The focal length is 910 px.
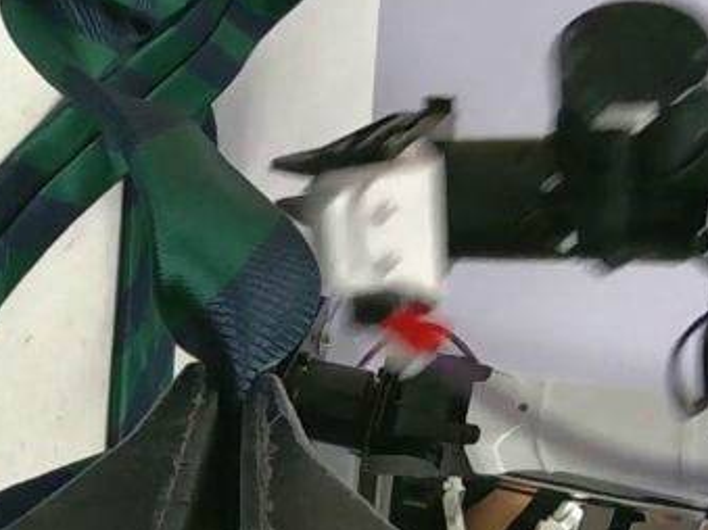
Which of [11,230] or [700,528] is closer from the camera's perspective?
[11,230]

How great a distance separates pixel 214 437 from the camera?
11.7 centimetres

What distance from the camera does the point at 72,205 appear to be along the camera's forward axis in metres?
0.30

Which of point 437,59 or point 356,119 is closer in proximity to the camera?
point 356,119

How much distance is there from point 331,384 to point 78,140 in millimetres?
409

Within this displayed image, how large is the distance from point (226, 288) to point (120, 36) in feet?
0.32

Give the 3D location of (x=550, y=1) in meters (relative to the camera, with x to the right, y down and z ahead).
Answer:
(0.167, -0.227, 0.802)

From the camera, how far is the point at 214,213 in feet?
0.43

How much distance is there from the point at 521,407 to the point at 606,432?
57mm

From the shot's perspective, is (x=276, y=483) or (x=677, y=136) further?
(x=677, y=136)

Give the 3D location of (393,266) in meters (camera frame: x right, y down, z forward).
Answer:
(0.014, 0.001, 0.333)

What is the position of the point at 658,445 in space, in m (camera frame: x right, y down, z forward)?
(0.189, 0.113, 0.583)

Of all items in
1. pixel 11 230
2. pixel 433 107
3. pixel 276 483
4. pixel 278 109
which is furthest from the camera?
pixel 278 109

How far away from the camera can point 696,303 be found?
0.91 meters

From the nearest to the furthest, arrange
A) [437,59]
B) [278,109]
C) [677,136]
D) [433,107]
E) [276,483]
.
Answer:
[276,483] → [677,136] → [433,107] → [278,109] → [437,59]

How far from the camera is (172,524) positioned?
0.267 ft

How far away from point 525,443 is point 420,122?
0.28 meters

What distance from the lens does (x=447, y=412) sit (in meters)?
0.64

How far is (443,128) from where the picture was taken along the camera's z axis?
0.41 m

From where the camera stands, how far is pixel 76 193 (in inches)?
11.80

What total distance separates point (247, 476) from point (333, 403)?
0.58 metres

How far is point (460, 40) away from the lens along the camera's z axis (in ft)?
2.75

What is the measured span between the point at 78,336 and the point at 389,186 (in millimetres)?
135
